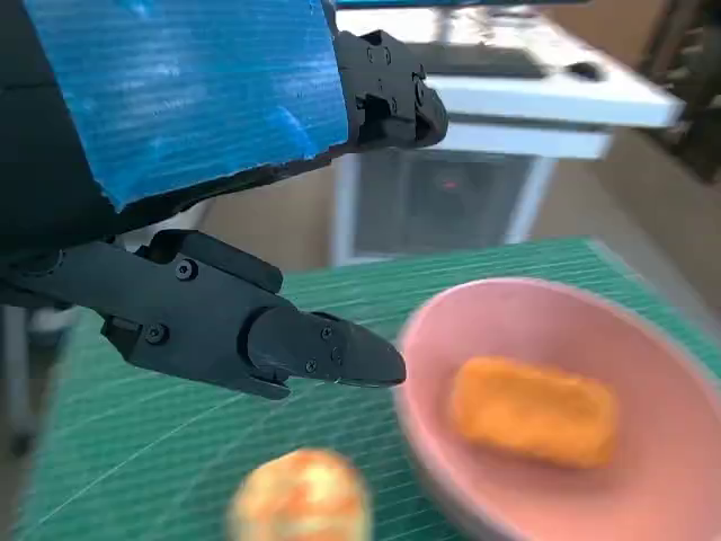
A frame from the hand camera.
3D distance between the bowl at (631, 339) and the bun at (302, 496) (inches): 9.6
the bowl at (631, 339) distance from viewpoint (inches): 12.1
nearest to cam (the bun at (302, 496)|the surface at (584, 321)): bun at (302, 496)
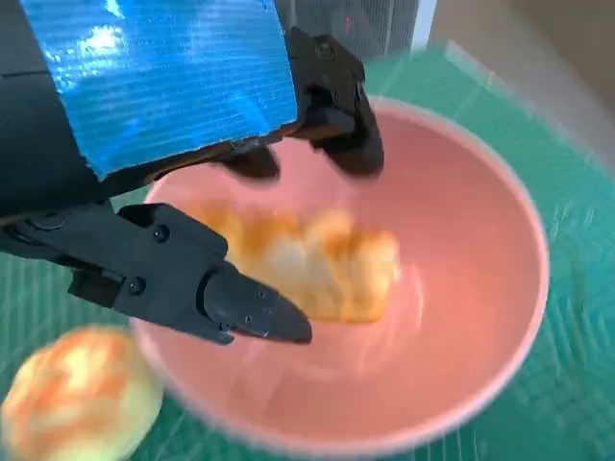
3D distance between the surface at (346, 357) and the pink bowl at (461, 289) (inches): 3.2
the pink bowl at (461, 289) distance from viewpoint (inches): 8.7
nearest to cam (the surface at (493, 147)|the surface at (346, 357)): surface at (346, 357)
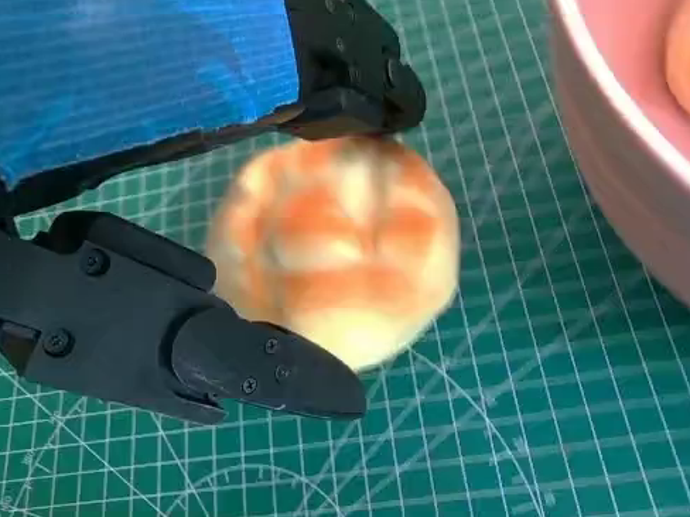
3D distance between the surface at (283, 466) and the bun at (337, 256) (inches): 3.0
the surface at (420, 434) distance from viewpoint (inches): 6.9
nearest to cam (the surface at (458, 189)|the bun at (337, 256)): bun at (337, 256)
